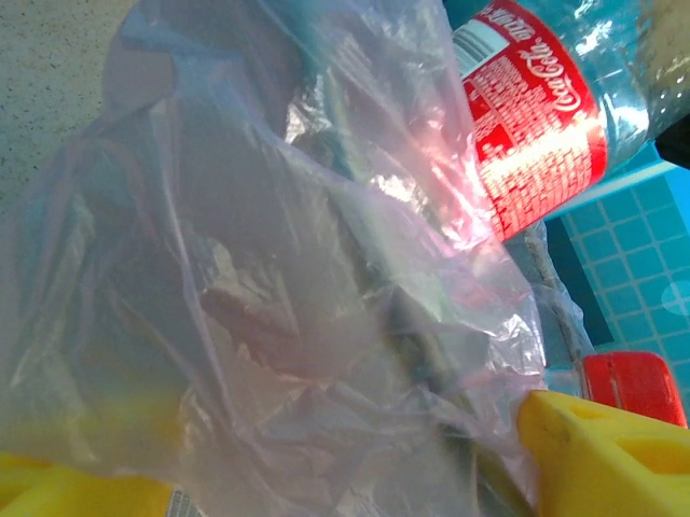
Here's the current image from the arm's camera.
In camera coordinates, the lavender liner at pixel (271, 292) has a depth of 7.0 centimetres.
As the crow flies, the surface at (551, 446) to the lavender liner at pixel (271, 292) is 6.0 centimetres.
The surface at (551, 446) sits 7.9 centimetres from the camera.
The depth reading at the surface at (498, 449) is 7.5 centimetres.
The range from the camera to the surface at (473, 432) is 7.4 centimetres.
